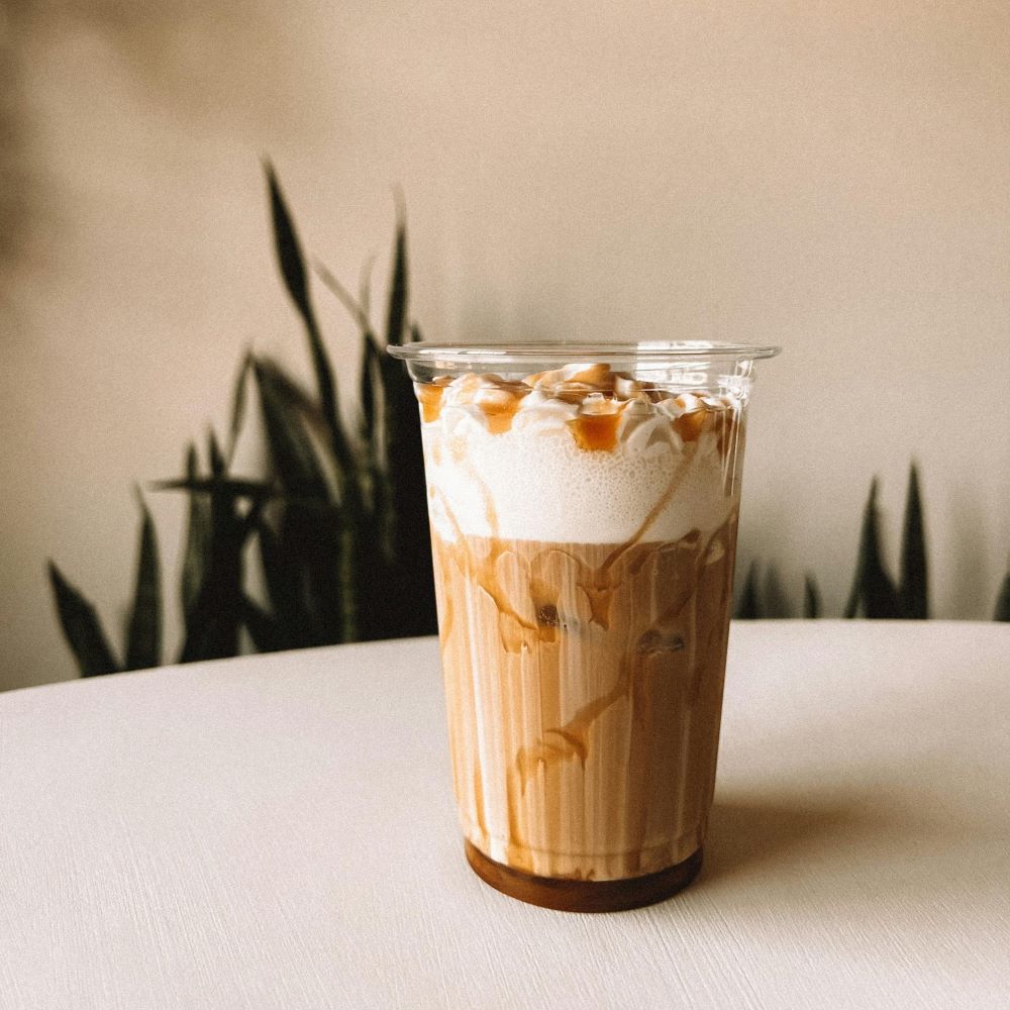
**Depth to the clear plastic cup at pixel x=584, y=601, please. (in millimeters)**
388 millimeters

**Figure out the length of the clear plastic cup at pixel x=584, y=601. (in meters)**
0.140 meters

